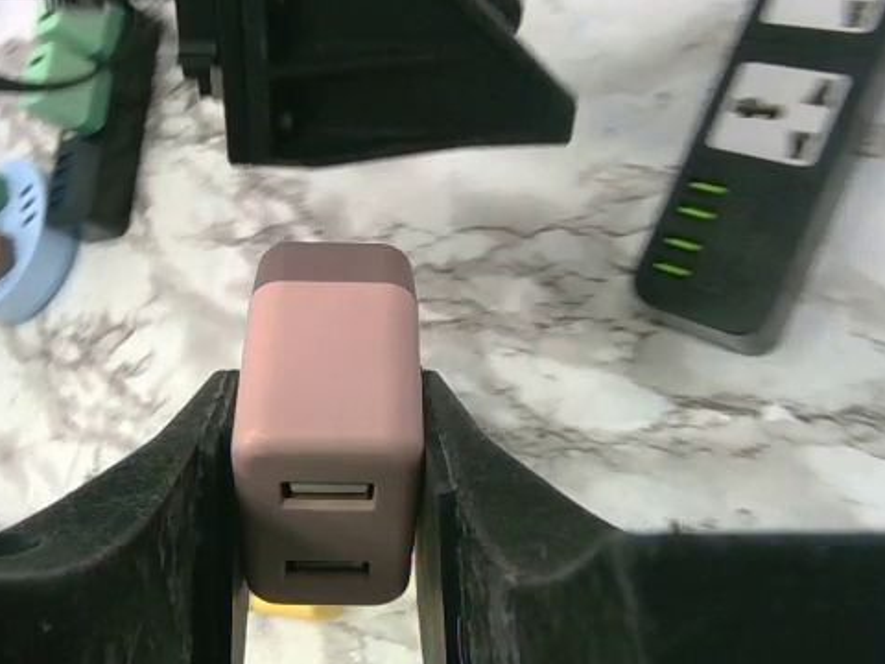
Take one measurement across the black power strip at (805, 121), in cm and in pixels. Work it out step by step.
Real size ≈ 5.0 cm
Edge pixels: (717, 83), (856, 143)
Size in pixels = √((856 - 717)² + (143 - 83)²) = 151 px
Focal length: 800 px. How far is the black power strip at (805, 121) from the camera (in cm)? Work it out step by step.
Depth = focal length × real size / size in pixels = 800 × 5.0 / 151 = 26.5 cm
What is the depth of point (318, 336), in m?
0.119
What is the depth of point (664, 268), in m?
0.282
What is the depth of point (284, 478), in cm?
11.1
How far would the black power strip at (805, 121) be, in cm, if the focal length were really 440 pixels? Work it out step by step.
Depth = focal length × real size / size in pixels = 440 × 5.0 / 151 = 14.6 cm
